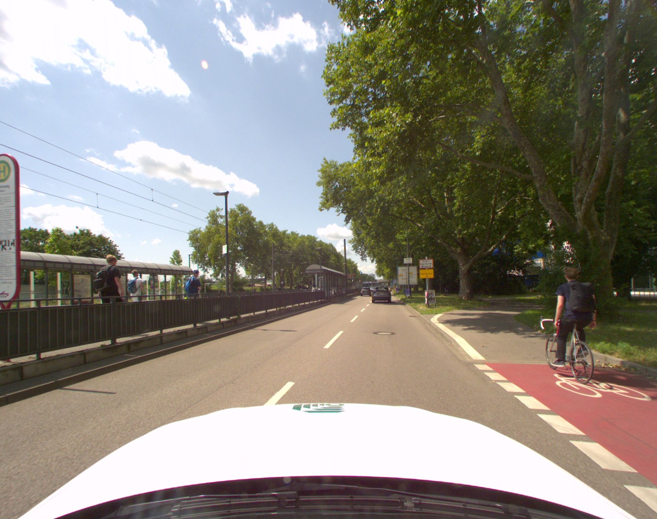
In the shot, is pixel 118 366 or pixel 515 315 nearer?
pixel 118 366

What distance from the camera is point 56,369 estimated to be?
15.9ft

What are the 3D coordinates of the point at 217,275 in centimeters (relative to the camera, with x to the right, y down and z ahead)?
(-2136, 303, 5982)

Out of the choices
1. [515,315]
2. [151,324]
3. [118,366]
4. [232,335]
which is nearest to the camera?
[118,366]

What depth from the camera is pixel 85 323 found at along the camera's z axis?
18.4ft

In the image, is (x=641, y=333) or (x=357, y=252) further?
(x=357, y=252)

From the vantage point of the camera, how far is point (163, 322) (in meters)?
7.67

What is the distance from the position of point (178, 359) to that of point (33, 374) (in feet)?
7.70

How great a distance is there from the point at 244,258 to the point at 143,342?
57.5 meters

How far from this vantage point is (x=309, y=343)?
8.52 meters

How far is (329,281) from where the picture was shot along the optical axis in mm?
31981

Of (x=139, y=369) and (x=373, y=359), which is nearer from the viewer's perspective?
(x=139, y=369)

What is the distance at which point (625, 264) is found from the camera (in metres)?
27.1

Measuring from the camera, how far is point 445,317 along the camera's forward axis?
14.9 metres

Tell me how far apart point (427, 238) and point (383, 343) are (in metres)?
23.8

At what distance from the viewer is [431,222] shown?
29.9 m

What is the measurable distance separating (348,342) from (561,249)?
8202 millimetres

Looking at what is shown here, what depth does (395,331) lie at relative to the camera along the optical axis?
11.1 metres

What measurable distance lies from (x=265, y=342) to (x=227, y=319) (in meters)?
3.25

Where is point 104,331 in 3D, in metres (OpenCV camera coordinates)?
(-4.42, 1.40, 5.96)

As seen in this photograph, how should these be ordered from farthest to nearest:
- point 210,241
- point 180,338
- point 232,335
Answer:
point 210,241 → point 232,335 → point 180,338

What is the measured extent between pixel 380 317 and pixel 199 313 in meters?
9.57

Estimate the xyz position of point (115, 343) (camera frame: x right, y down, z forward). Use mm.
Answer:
(-4369, 1696, 6203)
